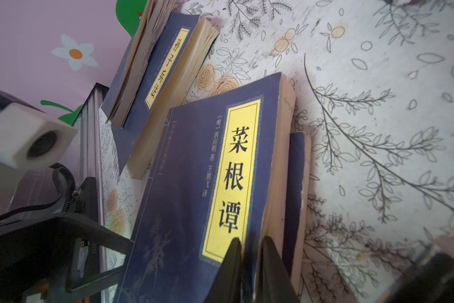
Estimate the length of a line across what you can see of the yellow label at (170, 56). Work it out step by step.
Physical size ≈ 9.2 cm
Edges: (147, 105), (185, 28)
Size in the image = √((185 - 147)² + (105 - 28)²) = 86 px
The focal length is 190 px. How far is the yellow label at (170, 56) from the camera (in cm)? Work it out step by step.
Distance from the camera = focal length · physical size / size in the image = 190 · 9.2 / 86 = 20.3 cm
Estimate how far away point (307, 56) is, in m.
0.135
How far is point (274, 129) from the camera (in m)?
0.104
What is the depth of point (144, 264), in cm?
14.1
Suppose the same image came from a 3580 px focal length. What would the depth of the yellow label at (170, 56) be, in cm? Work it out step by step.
Distance from the camera = focal length · physical size / size in the image = 3580 · 9.2 / 86 = 383.0 cm
